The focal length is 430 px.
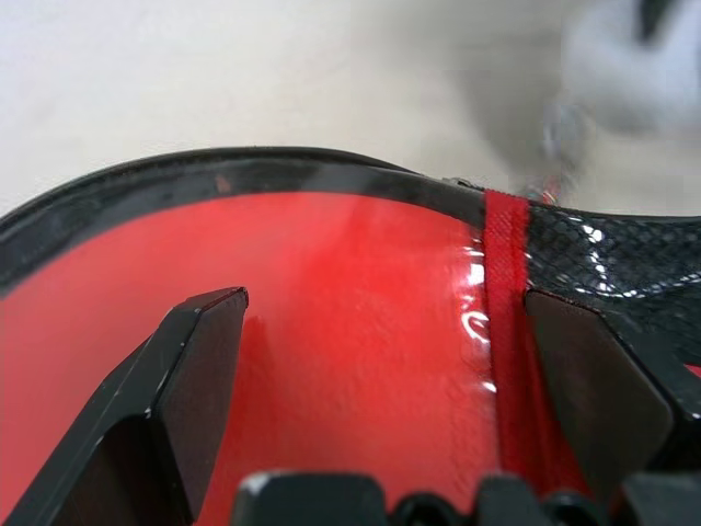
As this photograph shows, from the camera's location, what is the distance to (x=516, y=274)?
0.108 meters

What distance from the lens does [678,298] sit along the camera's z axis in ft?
0.328

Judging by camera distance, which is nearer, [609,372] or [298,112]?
[609,372]

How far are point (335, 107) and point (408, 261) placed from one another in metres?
0.093

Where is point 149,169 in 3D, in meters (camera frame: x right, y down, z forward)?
(-0.062, -0.030, 0.132)

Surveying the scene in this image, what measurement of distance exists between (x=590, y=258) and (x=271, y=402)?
0.086 metres

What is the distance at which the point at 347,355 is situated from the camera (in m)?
0.107

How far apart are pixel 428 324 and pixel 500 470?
0.037m

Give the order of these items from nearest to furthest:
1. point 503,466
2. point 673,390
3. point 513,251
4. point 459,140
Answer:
point 673,390 < point 503,466 < point 513,251 < point 459,140

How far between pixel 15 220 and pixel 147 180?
0.123 feet

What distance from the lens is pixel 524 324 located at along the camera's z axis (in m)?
0.103

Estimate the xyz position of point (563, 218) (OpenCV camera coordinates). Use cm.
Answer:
(5.5, -1.2, 11.1)

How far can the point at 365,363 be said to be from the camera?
106 millimetres

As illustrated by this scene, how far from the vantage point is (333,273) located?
117 mm

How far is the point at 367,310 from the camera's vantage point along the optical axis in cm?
11.2

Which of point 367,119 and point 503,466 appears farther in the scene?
point 367,119

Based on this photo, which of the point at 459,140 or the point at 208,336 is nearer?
the point at 208,336

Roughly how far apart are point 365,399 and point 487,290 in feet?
0.133

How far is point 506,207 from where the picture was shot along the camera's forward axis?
0.376 feet

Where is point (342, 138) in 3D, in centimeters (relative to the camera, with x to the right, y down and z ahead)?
(-0.3, -4.9, 16.8)

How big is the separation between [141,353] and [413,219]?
3.04 inches

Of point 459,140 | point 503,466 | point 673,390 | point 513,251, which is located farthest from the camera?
point 459,140

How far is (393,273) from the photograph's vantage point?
11.5 centimetres
